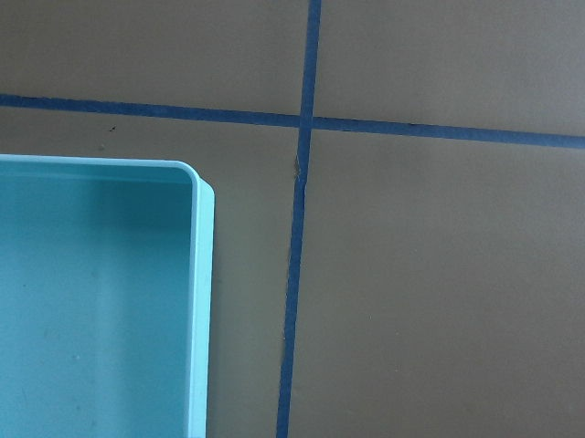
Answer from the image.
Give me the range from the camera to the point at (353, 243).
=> I'd say 36.1 centimetres.
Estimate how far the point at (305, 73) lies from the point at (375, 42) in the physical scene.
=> About 6.4 centimetres, straight-line.
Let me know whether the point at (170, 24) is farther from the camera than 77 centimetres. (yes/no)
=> No
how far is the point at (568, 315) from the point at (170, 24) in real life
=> 42.0 centimetres
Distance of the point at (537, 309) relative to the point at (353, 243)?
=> Approximately 17.0 centimetres.
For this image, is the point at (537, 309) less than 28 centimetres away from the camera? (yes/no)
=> No
